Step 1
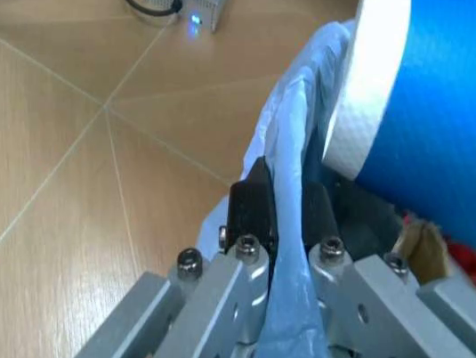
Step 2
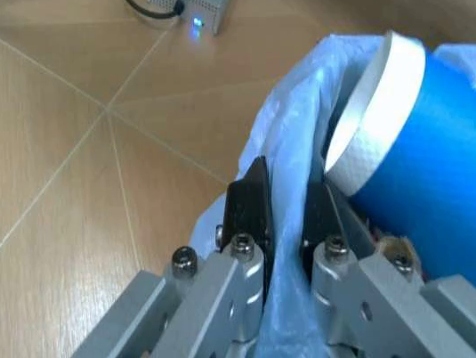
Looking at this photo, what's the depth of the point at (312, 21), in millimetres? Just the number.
623

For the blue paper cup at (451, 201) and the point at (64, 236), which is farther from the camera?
point at (64, 236)

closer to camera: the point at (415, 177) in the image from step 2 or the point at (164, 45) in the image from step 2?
point at (415, 177) in the image from step 2

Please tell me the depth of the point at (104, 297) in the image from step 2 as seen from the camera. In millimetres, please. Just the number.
310

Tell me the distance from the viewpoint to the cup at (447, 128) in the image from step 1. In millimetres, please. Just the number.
83

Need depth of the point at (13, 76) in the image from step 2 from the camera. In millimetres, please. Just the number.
387

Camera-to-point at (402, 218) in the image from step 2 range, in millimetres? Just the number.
121

